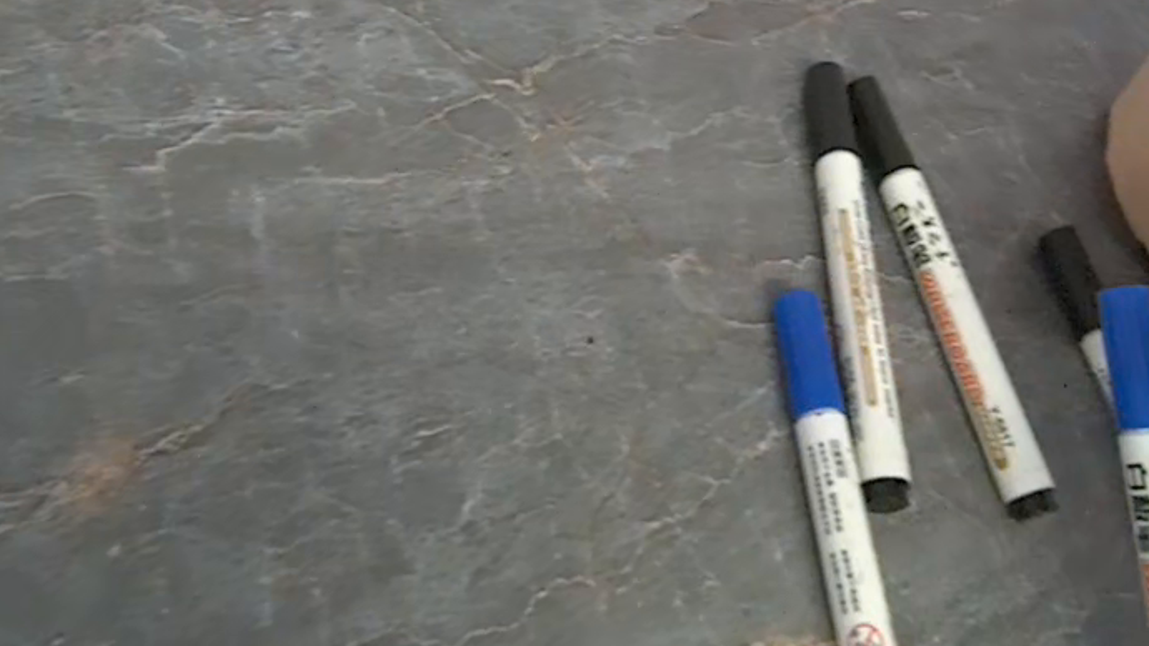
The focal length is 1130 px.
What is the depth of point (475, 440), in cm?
27.3
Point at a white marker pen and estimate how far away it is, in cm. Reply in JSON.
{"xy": [969, 350], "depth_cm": 33.0}
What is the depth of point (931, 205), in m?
0.35
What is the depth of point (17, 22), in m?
0.28
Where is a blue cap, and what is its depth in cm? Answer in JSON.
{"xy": [1124, 308], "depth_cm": 31.3}
